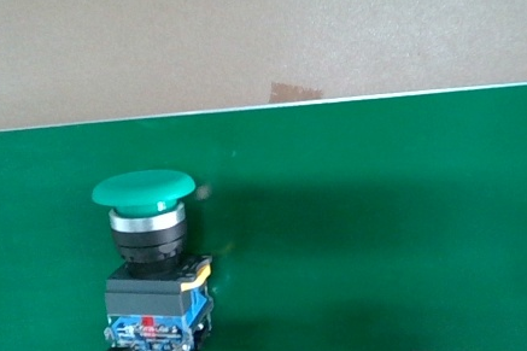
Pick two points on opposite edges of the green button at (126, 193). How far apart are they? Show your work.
Real size ≈ 3.8 cm
Edge pixels: (93, 193), (188, 193)
Apparent size = 188 − 93 = 95 px
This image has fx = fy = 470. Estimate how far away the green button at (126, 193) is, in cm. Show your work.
Depth = focal length × real size ÷ apparent size = 470 × 3.8 ÷ 95 = 18.8 cm
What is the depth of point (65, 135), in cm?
20.2
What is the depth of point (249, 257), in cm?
20.1
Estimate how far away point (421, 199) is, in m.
0.188
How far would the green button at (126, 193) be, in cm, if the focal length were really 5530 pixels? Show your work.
Depth = focal length × real size ÷ apparent size = 5530 × 3.8 ÷ 95 = 221.2 cm
